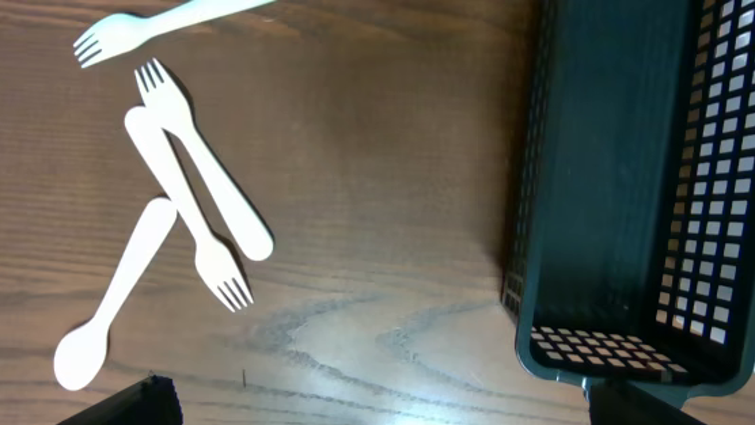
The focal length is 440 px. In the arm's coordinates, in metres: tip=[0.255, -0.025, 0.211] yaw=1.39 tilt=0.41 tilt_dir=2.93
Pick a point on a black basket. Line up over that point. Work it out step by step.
Black basket: pixel (668, 76)
Where the gripper would land: (373, 277)
Gap right in the image: about 0.206 m
Gap up in the image: about 0.144 m
Image right, in the arm's axes = (cos(yaw), sin(yaw)) = (cos(1.39), sin(1.39)) = (0.180, 0.984)
Image up, in the arm's axes = (-sin(yaw), cos(yaw)) = (-0.984, 0.180)
Move = gap right * image right + gap up * image up = 0.206 * (0.180, 0.984) + 0.144 * (-0.984, 0.180) = (-0.105, 0.229) m
Goal = tip + move = (0.255, -0.025) + (-0.105, 0.229) = (0.150, 0.204) m
Distance to move = sqrt((-0.105)^2 + 0.229^2) = 0.252 m
Already lined up (within 0.02 m)? 0.252 >= 0.02, so no
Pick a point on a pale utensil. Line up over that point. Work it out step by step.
Pale utensil: pixel (80, 352)
Where the gripper would land: (373, 277)
Gap right in the image: about -0.216 m
Gap up in the image: about -0.058 m
Image right, in the arm's axes = (cos(yaw), sin(yaw)) = (cos(1.39), sin(1.39)) = (0.180, 0.984)
Image up, in the arm's axes = (-sin(yaw), cos(yaw)) = (-0.984, 0.180)
Move = gap right * image right + gap up * image up = -0.216 * (0.180, 0.984) + (-0.058) * (-0.984, 0.180) = (0.018, -0.223) m
Goal = tip + move = (0.255, -0.025) + (0.018, -0.223) = (0.273, -0.248) m
Distance to move = sqrt(0.018^2 + (-0.223)^2) = 0.224 m
Already lined up (within 0.02 m)? 0.224 >= 0.02, so no
